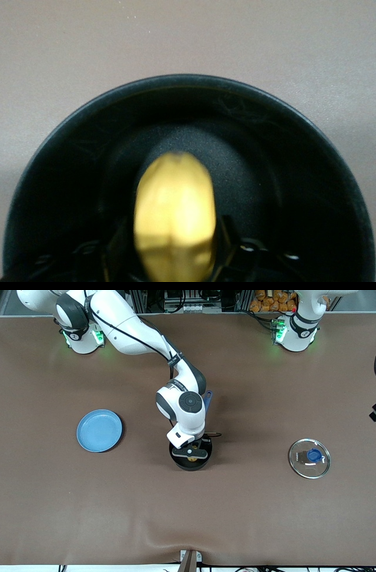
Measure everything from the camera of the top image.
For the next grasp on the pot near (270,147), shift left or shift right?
Right.
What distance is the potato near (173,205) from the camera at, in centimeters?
12.7 cm.
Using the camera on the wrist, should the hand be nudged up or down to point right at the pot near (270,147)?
Up.
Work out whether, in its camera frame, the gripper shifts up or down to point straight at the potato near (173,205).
Up.
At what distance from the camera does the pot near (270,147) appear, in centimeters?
16.7 cm.
